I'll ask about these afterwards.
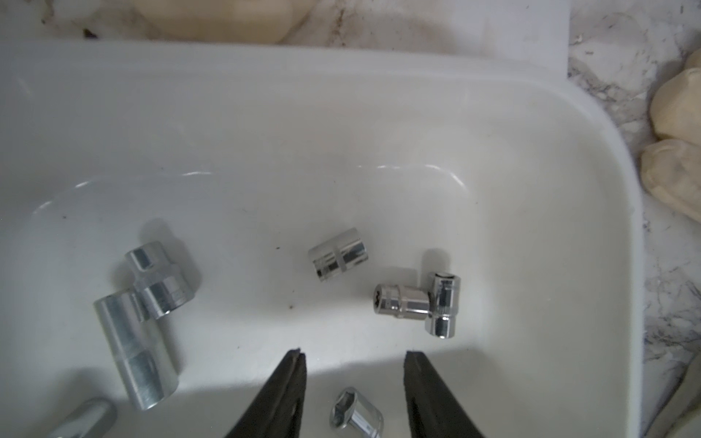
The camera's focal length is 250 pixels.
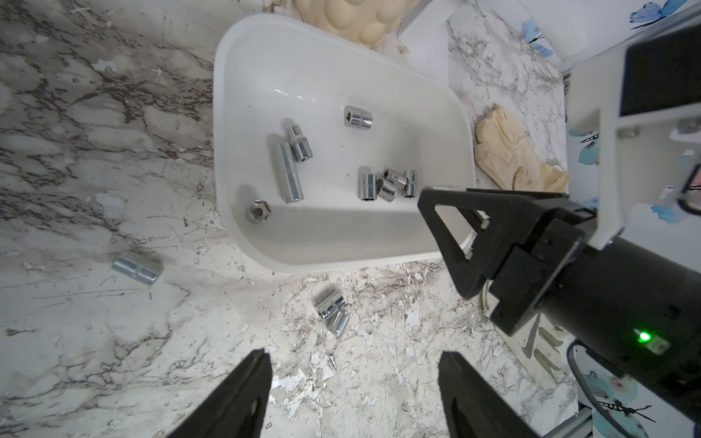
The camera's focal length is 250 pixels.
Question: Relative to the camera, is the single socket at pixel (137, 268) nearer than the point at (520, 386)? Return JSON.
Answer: {"estimate": true}

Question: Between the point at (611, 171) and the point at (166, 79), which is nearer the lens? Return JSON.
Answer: {"estimate": "point at (611, 171)"}

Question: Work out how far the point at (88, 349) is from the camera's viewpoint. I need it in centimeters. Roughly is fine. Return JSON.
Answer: {"estimate_cm": 16}

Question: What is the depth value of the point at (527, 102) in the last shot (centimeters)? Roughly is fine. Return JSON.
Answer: {"estimate_cm": 48}

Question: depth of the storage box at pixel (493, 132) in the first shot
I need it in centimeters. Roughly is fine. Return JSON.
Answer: {"estimate_cm": 9}

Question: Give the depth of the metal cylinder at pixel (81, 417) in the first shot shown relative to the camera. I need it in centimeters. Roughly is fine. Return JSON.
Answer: {"estimate_cm": 11}

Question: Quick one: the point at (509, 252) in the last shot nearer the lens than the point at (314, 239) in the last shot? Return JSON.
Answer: {"estimate": true}

